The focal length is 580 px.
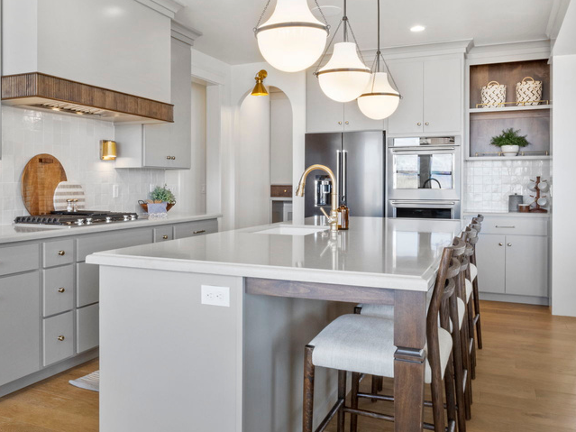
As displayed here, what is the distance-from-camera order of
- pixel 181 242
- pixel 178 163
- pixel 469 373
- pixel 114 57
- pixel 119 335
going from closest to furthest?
pixel 119 335 → pixel 181 242 → pixel 469 373 → pixel 114 57 → pixel 178 163

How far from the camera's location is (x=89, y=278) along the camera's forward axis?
354 centimetres

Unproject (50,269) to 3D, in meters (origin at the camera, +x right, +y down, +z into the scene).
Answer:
(-1.37, 0.31, 3.23)

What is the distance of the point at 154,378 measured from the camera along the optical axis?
81.4 inches

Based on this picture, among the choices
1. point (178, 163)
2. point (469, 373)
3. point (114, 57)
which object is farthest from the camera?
point (178, 163)

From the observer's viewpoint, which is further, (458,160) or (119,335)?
(458,160)

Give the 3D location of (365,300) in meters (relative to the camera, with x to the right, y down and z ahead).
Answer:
(0.23, 0.25, 1.80)

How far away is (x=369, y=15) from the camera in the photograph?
4832 mm

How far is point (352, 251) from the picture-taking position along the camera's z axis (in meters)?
2.42

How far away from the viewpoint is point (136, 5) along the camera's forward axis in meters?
4.03

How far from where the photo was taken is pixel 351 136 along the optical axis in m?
6.09

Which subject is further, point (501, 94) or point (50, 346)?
point (501, 94)

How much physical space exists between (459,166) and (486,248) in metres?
0.85

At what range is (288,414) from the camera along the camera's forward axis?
7.76 feet

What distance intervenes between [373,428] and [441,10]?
3.35 metres

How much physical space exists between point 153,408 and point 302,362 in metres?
0.75

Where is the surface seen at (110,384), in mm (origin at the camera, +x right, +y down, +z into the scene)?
(-668, 633, 2145)

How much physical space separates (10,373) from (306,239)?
172cm

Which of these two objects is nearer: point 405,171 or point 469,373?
point 469,373

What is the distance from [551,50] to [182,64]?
338cm

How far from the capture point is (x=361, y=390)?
11.0 ft

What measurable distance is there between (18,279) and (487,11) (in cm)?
404

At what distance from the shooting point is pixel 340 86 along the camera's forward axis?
318 cm
